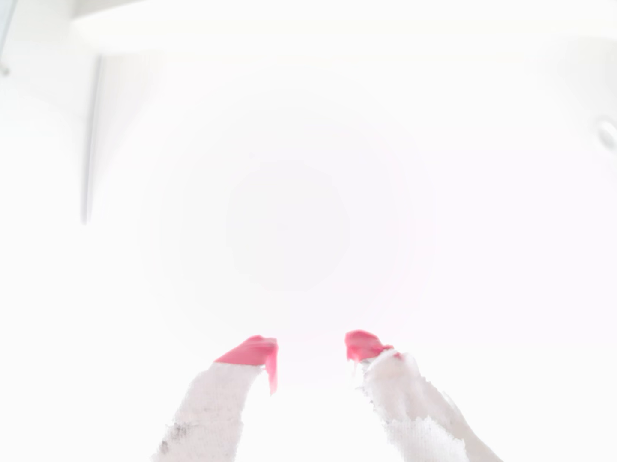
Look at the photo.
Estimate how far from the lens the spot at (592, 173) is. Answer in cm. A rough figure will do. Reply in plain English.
The estimated depth of the spot at (592, 173) from the camera is 26 cm.
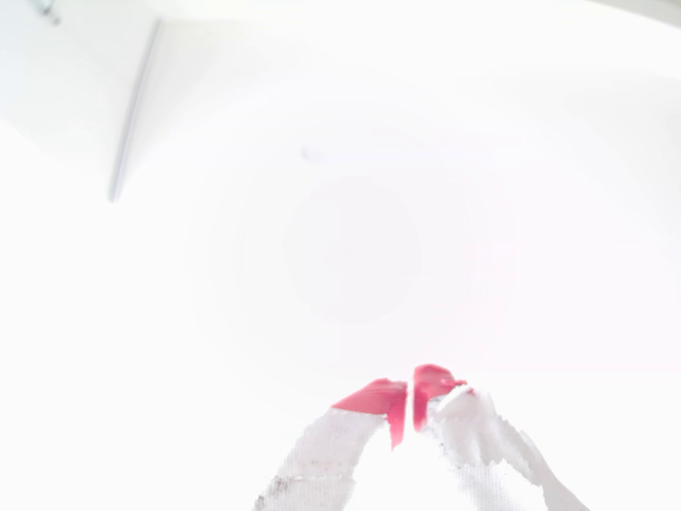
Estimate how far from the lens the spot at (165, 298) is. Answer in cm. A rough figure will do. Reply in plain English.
The estimated depth of the spot at (165, 298) from the camera is 29 cm.
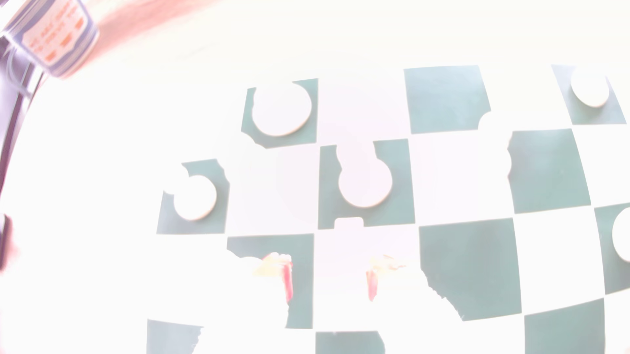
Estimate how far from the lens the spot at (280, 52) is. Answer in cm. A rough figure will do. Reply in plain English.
The estimated depth of the spot at (280, 52) from the camera is 19 cm.
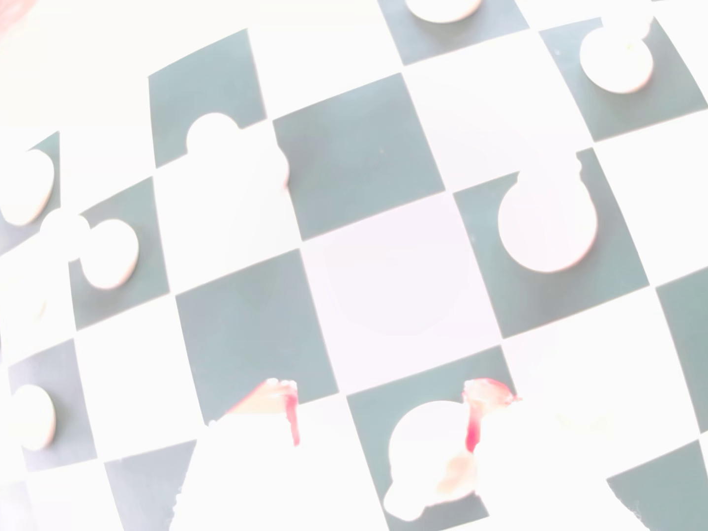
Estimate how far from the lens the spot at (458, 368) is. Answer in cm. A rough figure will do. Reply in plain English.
The estimated depth of the spot at (458, 368) from the camera is 13 cm.
